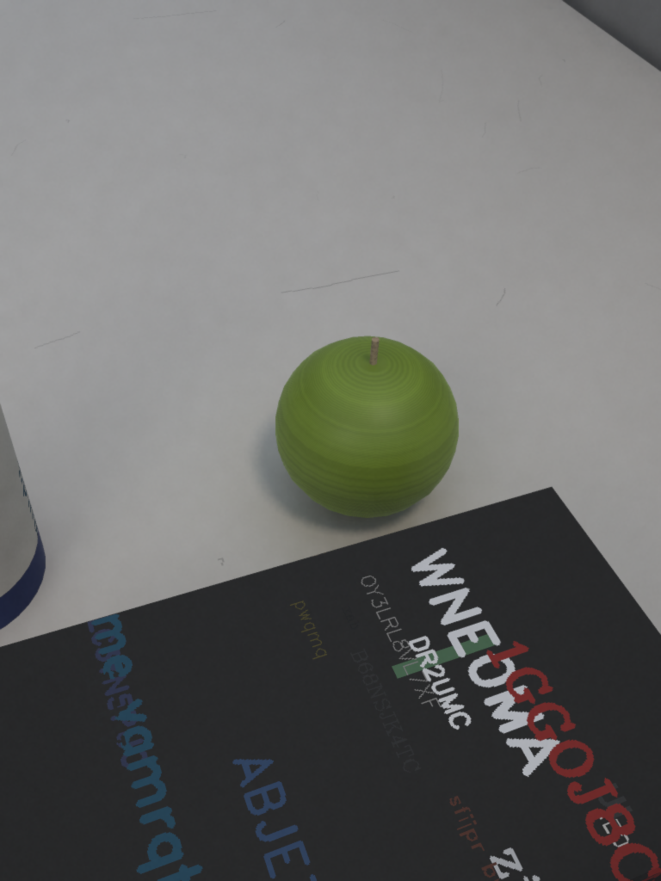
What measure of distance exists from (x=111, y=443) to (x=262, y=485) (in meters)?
0.064

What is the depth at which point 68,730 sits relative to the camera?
0.207m

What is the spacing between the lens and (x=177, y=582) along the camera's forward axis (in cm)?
31.2

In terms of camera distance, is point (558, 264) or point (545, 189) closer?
point (558, 264)

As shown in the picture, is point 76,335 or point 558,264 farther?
point 558,264

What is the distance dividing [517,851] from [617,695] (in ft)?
0.156

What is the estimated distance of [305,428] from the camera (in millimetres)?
302

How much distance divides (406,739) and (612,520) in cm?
16.4

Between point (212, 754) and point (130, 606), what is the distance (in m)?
0.109

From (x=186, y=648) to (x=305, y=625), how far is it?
0.030 meters

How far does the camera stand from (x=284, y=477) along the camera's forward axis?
0.348m

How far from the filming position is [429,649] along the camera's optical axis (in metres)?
0.225

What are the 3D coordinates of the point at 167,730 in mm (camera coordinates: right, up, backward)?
(-38, -67, -208)

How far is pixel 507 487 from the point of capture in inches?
13.76

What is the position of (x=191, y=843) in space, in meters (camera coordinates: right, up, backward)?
(-0.029, -0.085, -0.190)

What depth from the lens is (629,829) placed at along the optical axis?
0.644 ft

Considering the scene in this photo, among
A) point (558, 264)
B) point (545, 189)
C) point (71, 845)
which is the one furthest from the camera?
point (545, 189)

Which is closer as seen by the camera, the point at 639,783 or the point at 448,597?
the point at 639,783

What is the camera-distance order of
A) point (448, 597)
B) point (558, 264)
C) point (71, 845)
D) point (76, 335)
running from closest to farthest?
point (71, 845) → point (448, 597) → point (76, 335) → point (558, 264)

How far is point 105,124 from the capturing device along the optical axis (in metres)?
0.539

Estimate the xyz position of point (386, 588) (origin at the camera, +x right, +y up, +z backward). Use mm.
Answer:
(15, -39, -238)

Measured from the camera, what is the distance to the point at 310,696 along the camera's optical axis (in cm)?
21.5

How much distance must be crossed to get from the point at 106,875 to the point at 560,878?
0.310 ft
